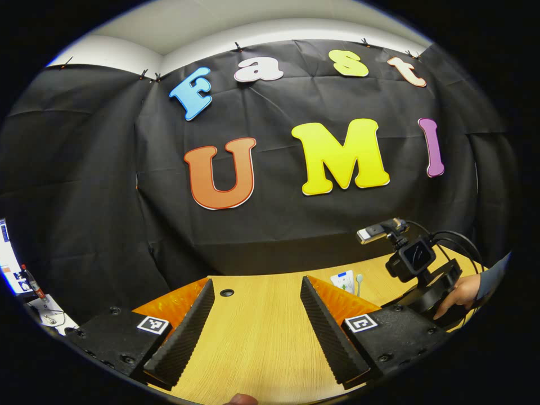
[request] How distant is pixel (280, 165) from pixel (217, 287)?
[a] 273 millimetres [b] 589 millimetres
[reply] b
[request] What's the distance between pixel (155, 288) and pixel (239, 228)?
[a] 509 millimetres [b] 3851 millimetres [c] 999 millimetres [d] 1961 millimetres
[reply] a
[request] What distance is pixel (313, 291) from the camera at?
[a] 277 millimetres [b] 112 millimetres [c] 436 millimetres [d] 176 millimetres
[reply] b
